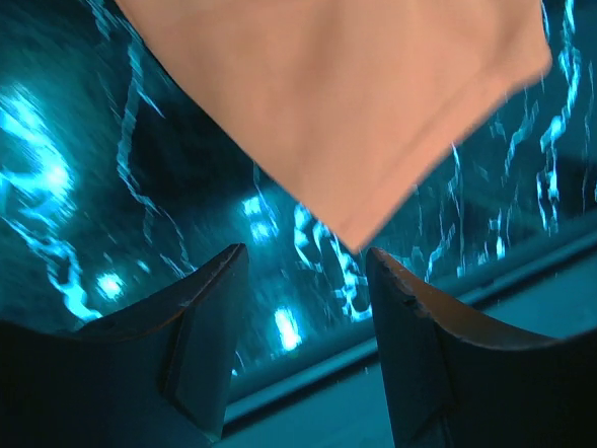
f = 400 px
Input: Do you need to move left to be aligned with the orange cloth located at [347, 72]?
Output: no
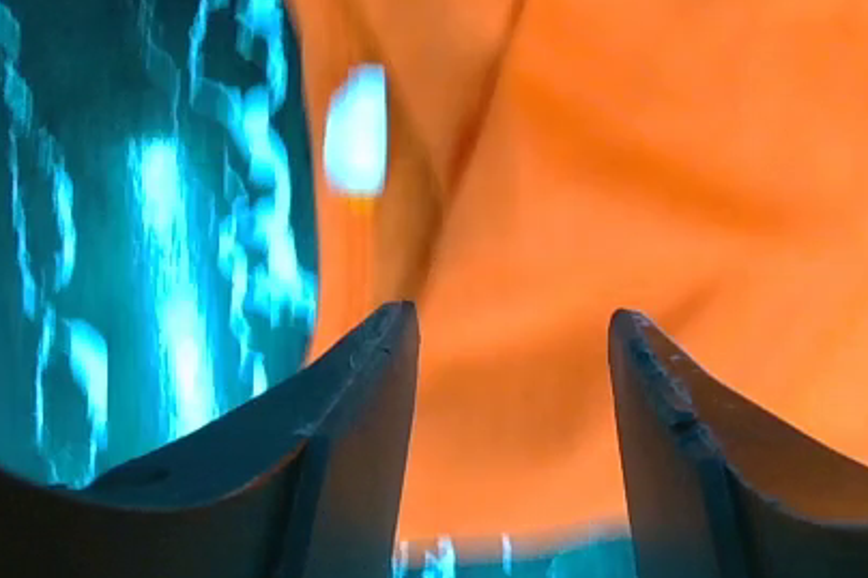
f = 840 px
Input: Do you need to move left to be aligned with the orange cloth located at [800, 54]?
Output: no
